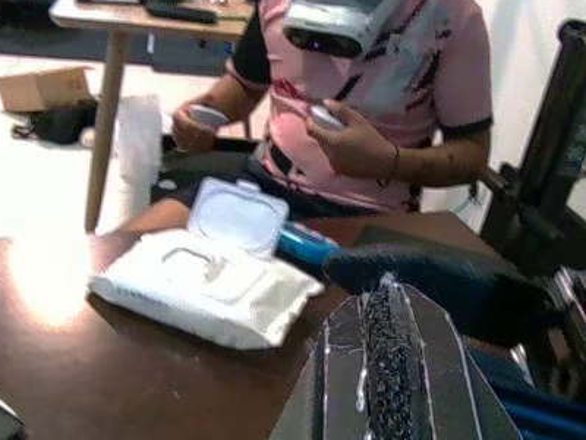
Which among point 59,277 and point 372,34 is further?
point 372,34

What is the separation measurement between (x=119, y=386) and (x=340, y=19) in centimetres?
68.4

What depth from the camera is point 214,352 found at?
430 millimetres

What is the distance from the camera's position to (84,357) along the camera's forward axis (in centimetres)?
40.7

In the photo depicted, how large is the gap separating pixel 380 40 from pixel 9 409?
0.756 meters

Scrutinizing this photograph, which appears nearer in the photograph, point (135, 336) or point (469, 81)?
point (135, 336)

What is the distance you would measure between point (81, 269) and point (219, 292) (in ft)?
0.431

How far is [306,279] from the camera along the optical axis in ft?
1.570

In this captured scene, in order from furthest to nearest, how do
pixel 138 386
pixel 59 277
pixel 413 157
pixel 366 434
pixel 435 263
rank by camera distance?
pixel 413 157 → pixel 59 277 → pixel 138 386 → pixel 435 263 → pixel 366 434

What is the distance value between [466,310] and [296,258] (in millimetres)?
338

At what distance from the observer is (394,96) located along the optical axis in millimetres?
928

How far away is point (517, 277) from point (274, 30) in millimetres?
863

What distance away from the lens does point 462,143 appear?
0.947 metres

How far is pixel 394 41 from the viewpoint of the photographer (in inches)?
36.22

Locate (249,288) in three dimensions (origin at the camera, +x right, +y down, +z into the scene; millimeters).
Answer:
(-33, 51, 449)

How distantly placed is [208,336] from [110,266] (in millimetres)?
126

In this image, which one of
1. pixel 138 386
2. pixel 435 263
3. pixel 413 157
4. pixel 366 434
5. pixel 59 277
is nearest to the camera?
pixel 366 434

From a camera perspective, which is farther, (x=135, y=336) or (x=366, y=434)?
(x=135, y=336)

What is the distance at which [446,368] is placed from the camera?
0.259 feet

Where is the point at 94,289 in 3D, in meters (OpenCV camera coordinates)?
(-0.153, 0.054, 0.460)

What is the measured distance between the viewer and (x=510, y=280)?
192mm

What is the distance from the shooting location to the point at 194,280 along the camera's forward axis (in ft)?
1.478

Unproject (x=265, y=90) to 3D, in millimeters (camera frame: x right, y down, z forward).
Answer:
(-48, -233, 1070)
